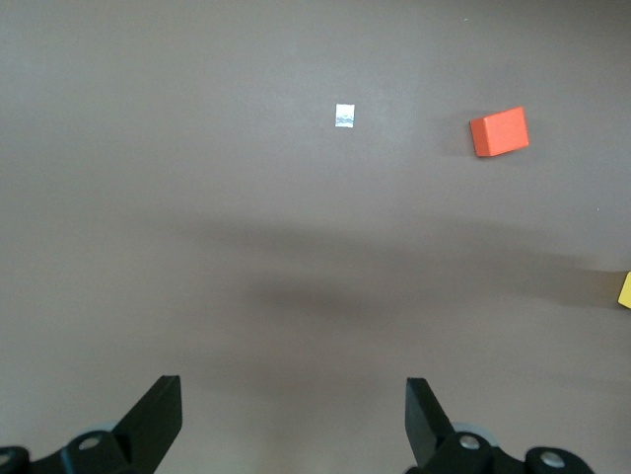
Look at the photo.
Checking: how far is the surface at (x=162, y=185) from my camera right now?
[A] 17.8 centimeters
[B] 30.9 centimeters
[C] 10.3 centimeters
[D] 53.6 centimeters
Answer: D
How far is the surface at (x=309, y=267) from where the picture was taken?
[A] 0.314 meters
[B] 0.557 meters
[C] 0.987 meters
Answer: B
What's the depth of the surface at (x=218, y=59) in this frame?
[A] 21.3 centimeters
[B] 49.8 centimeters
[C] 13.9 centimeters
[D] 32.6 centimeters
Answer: B
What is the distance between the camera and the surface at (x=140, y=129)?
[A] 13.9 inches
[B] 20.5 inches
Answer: B
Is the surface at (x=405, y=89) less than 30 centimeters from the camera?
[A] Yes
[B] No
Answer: B
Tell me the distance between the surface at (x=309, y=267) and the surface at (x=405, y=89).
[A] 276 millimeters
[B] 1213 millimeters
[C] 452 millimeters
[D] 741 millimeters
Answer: A
